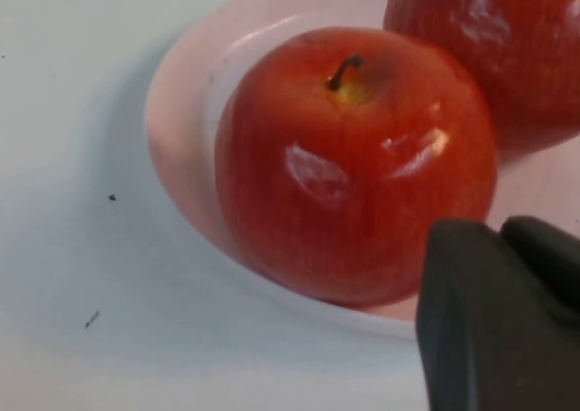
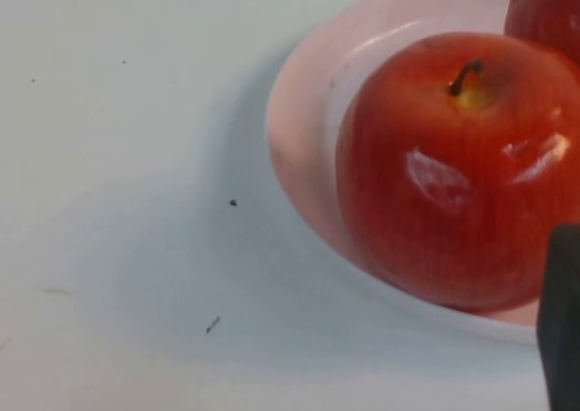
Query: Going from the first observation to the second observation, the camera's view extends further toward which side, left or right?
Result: Left.
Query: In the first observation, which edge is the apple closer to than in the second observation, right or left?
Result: Left.
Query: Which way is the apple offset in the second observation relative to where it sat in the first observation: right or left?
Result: Right.
